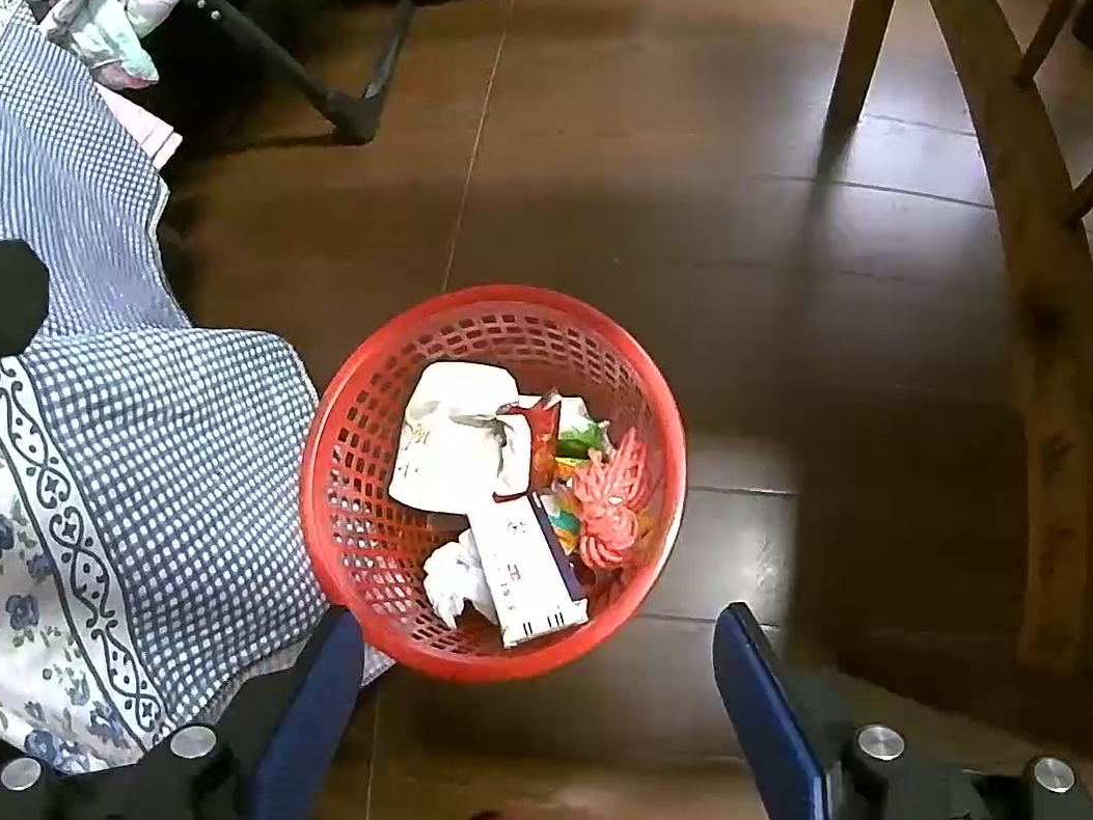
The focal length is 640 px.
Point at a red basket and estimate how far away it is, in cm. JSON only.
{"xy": [369, 544], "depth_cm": 36.8}
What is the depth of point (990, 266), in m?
0.468
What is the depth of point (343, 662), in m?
0.102
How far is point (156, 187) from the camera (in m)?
0.449
